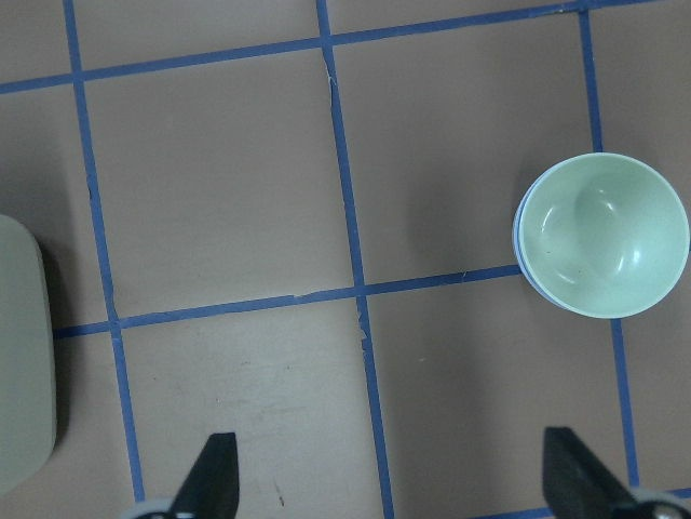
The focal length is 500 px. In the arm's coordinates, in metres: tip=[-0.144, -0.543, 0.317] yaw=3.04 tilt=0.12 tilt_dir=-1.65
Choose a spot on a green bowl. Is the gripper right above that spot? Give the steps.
Green bowl: at (600, 224)
Where the gripper would land: (365, 325)
Offset right in the image ≈ 0.220 m
Offset up in the image ≈ 0.091 m
Image right, in the arm's axes = (cos(yaw), sin(yaw)) = (cos(3.04), sin(3.04)) = (-0.995, 0.101)
Image up, in the arm's axes = (-sin(yaw), cos(yaw)) = (-0.101, -0.995)
Move = offset right × image right + offset up × image up = 0.220 × (-0.995, 0.101) + 0.091 × (-0.101, -0.995) = (-0.228, -0.068) m
Goal = tip + move = (-0.144, -0.543) + (-0.228, -0.068) = (-0.372, -0.611) m
Distance to move = √((-0.228)² + (-0.068)²) = 0.238 m
Lined up (within 0.02 m)? 0.238 ≥ 0.02, so no
